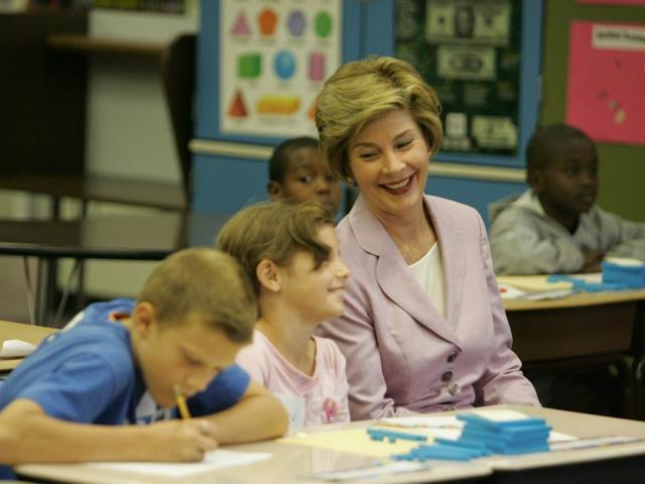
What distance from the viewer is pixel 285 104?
38.2 feet

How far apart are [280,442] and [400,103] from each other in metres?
1.25

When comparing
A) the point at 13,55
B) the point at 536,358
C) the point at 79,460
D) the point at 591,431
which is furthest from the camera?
the point at 13,55

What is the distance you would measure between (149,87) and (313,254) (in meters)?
9.08

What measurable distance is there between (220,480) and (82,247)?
4.73 metres

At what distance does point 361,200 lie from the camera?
548cm

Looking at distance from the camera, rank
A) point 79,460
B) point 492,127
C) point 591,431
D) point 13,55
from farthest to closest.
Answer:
point 13,55, point 492,127, point 591,431, point 79,460

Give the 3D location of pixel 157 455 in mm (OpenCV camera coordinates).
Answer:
(-245, 317, 3721)

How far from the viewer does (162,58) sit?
38.9ft

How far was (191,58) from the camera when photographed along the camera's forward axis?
39.7 feet

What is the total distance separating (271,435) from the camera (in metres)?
4.20

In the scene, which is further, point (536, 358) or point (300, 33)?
point (300, 33)

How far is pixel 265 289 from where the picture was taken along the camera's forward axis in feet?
15.5

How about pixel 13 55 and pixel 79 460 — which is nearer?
pixel 79 460

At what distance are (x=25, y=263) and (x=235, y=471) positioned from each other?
5.47m

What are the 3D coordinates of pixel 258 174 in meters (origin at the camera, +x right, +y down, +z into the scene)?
(-0.30, -0.31, 11.72)

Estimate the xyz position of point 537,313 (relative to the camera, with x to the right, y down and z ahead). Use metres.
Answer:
(0.61, 0.20, 7.11)

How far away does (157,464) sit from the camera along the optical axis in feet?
12.2

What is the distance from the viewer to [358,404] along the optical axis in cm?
508

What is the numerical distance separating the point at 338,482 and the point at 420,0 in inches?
282

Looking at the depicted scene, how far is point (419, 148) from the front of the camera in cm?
534

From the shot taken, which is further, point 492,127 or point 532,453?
point 492,127

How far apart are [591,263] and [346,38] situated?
313 centimetres
